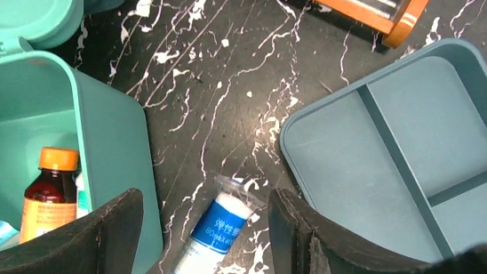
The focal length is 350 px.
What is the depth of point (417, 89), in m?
0.276
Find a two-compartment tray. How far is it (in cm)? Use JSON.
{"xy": [397, 157], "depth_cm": 26.6}
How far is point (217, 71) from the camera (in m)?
0.298
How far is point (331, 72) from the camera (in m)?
0.286
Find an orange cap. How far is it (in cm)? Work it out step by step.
Position in the image: (56, 158)
Edge pixels: (57, 170), (59, 149)
Span in the image = √((59 − 57)² + (170 − 149)²) = 21 px
True span ≈ 1.7 cm
Distance = focal length × true span ÷ span in the image = 350 × 1.7 ÷ 21 = 28.3 cm
